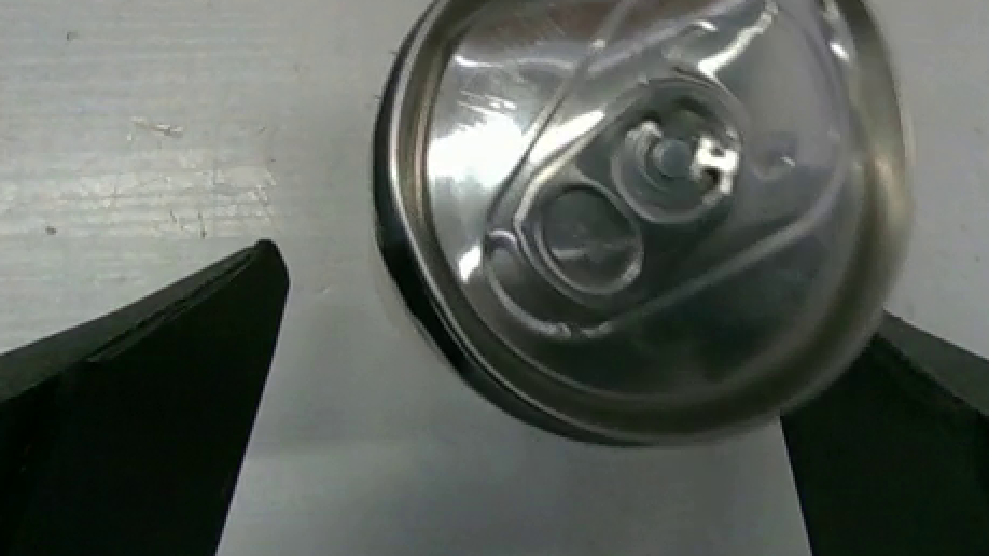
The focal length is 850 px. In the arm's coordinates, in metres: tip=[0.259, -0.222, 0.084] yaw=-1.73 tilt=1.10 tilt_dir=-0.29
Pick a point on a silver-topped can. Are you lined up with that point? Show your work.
Silver-topped can: at (645, 143)
Going straight down, the gripper lands at: (519, 271)
Offset right in the picture ≈ -0.004 m
Offset up in the picture ≈ 0.006 m
Picture right, in the arm's axes = (cos(yaw), sin(yaw)) = (cos(-1.73), sin(-1.73)) = (-0.159, -0.987)
Picture up, in the arm's axes = (-sin(yaw), cos(yaw)) = (0.987, -0.159)
Move = offset right × picture right + offset up × picture up = -0.004 × (-0.159, -0.987) + 0.006 × (0.987, -0.159) = (0.007, 0.003) m
Target = tip + move = (0.259, -0.222) + (0.007, 0.003) = (0.266, -0.219) m
Distance to move = √(0.007² + 0.003²) = 0.008 m
Lined up (within 0.02 m)? 0.008 < 0.02, so yes
